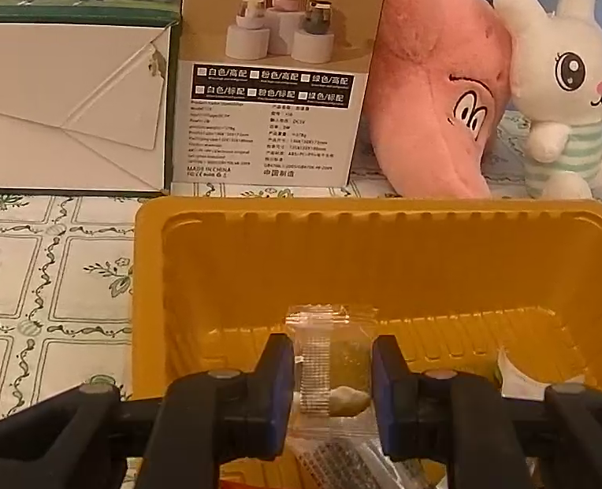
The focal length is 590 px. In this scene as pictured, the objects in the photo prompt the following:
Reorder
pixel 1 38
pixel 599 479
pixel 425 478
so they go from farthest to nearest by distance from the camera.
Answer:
pixel 1 38 > pixel 425 478 > pixel 599 479

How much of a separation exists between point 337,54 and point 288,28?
0.039 m

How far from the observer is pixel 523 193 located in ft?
1.557

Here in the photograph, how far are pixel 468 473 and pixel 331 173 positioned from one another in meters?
0.378

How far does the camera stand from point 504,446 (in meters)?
0.076

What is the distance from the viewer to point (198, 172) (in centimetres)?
42.0

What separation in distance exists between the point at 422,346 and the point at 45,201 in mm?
260

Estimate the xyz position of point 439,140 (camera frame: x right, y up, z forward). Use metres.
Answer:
(0.098, 0.073, 0.405)

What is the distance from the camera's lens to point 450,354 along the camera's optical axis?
1.021 ft

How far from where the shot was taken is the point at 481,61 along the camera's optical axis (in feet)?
1.385

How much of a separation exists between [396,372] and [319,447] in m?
0.119

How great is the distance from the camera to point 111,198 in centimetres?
38.7

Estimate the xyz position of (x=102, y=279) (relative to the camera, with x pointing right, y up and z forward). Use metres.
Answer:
(-0.114, -0.021, 0.324)

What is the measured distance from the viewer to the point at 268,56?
37.6 centimetres

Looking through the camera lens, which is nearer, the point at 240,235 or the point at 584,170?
the point at 240,235

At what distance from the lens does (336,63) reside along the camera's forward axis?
387 millimetres

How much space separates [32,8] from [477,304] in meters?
0.326

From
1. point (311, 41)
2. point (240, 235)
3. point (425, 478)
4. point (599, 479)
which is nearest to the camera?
point (599, 479)

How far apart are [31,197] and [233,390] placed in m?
0.327

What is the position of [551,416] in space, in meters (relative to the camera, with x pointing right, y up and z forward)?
(0.042, -0.029, 0.090)

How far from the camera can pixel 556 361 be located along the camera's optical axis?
31.5 cm

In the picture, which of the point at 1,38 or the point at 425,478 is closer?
the point at 425,478
